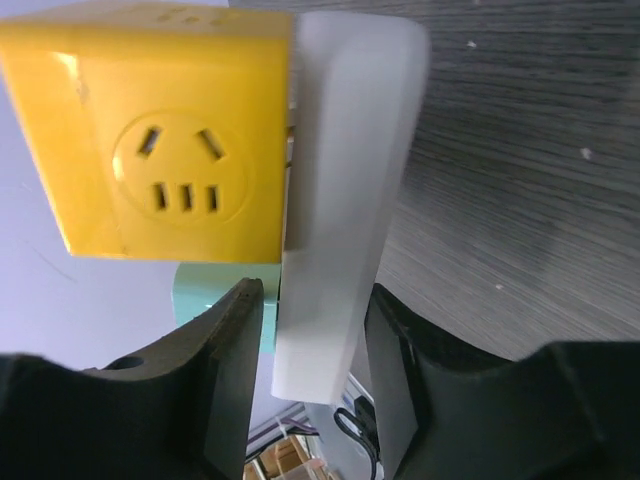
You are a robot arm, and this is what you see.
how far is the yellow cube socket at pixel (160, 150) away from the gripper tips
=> 8.1cm.
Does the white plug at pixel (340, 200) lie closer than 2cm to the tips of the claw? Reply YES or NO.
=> NO.
